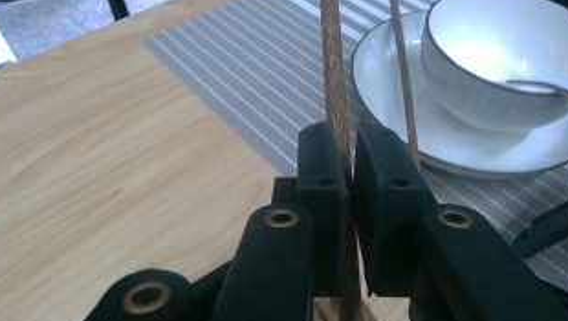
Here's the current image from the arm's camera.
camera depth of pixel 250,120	308 mm
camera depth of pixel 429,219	71 mm
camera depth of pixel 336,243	79 mm
